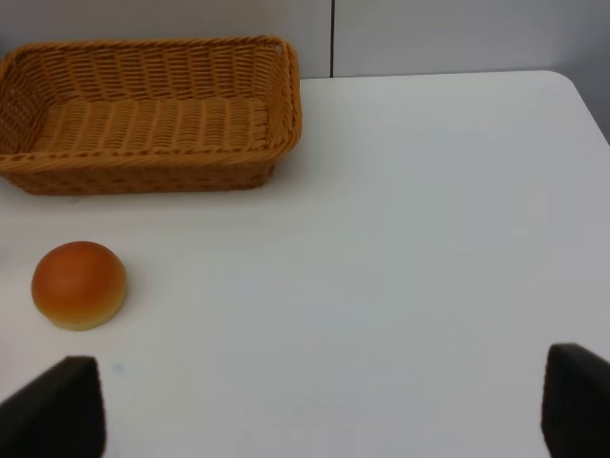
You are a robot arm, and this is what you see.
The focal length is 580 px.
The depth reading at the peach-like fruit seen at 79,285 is 423 mm.
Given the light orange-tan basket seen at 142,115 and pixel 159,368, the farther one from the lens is the light orange-tan basket seen at 142,115.
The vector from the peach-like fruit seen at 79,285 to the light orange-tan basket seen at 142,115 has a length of 262 mm.
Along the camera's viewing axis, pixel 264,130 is 606 mm out.
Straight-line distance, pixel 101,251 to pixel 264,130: 227 mm.
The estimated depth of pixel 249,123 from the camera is 618 mm.
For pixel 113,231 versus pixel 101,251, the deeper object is pixel 113,231.
